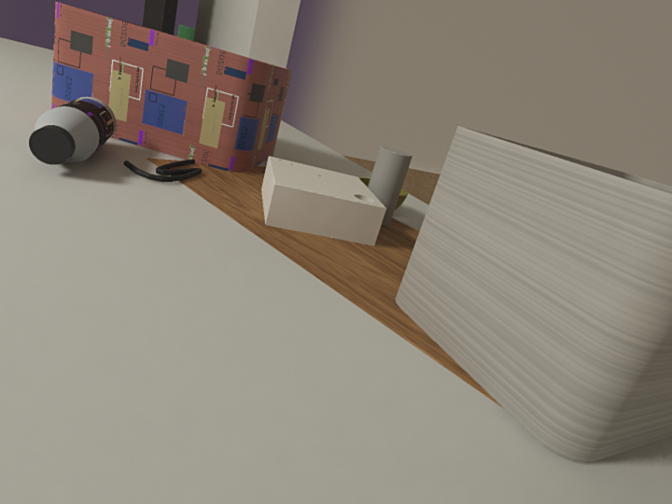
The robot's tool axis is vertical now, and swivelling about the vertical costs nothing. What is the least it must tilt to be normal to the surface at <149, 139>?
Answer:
~90 degrees
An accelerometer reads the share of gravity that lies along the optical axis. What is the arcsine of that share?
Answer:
~20 degrees
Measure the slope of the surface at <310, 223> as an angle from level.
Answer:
~90 degrees
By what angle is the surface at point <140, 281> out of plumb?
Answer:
~90 degrees
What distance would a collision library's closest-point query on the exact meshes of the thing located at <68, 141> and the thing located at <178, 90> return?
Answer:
~3 centimeters
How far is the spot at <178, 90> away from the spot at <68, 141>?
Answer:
~18 centimeters
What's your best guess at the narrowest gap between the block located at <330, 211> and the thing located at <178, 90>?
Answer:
~6 centimeters
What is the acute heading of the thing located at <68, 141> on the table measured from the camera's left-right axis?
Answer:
~75 degrees
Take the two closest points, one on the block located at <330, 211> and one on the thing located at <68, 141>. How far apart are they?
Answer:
~16 centimeters
